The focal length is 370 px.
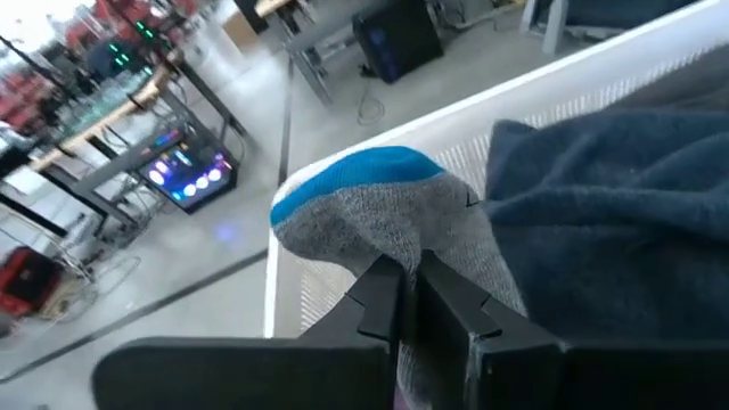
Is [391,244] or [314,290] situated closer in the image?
[391,244]

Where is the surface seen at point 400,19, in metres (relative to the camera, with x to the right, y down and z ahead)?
(0.226, -1.301, 2.522)

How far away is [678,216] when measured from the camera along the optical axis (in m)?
0.139

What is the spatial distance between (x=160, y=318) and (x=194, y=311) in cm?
32.2

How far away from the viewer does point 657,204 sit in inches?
5.68

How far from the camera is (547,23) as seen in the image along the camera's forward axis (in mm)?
1320

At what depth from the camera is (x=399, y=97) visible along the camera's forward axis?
260.5 centimetres

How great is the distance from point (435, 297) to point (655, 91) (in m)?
0.227

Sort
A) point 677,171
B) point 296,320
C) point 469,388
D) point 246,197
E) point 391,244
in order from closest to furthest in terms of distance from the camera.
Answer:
point 469,388
point 391,244
point 677,171
point 296,320
point 246,197

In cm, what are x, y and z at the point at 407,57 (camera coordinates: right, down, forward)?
(29.1, -111.1, 269.5)

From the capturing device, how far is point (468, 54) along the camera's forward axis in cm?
253.0

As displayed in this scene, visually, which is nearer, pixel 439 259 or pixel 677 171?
pixel 439 259

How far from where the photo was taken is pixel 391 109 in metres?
2.546

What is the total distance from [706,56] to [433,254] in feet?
0.758

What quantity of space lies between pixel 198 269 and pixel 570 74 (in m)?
2.653

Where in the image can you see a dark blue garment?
(615, 205)

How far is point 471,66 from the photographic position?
7.959ft

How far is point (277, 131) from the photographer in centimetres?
321.3
